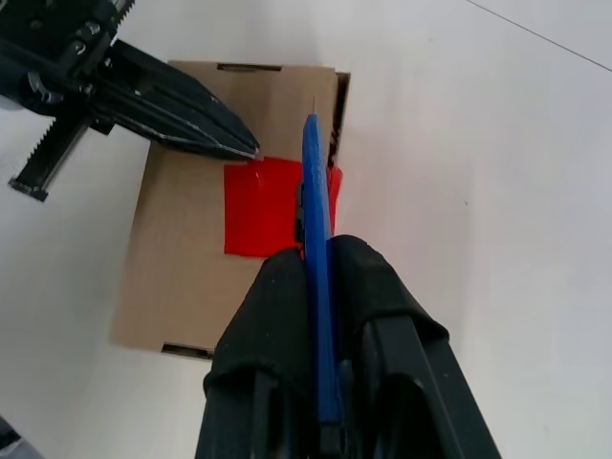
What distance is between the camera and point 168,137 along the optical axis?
0.490 ft

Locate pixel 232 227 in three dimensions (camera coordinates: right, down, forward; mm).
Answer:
(-28, -1, 153)

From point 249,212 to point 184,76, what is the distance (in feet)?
0.199

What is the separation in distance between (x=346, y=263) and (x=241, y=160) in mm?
95

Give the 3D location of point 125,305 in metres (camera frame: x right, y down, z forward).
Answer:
(-0.072, 0.031, 0.153)

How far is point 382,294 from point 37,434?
0.278 metres

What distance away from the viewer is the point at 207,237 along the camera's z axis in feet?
0.506

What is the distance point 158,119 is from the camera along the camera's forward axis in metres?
0.146

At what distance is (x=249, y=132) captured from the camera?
0.513 ft

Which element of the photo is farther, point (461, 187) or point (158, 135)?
point (461, 187)

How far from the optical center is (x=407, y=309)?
6.3 centimetres

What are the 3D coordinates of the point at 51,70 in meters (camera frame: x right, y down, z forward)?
(-0.085, -0.054, 0.126)

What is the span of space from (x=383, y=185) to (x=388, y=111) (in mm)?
55

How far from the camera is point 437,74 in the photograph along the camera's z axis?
0.269 metres

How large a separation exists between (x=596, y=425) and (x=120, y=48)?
0.304 m

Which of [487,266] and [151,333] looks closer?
[151,333]

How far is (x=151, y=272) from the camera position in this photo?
0.507 ft

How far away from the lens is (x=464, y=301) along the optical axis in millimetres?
231

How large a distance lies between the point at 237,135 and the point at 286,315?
10.6cm

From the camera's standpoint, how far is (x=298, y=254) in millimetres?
82

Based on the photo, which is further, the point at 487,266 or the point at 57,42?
the point at 487,266
